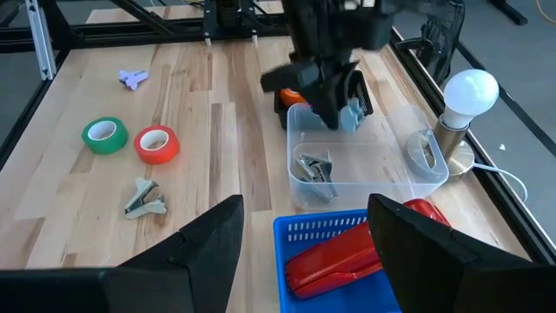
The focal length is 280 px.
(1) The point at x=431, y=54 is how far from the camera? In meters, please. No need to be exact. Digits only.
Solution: 0.62
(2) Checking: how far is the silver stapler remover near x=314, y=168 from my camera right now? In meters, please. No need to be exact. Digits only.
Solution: 0.41
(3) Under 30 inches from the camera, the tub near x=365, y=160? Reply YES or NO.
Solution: YES
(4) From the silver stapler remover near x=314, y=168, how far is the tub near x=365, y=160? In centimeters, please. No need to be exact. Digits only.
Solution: 9
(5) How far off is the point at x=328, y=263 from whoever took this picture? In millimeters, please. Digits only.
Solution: 278
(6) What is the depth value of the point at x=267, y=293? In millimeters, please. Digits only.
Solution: 331
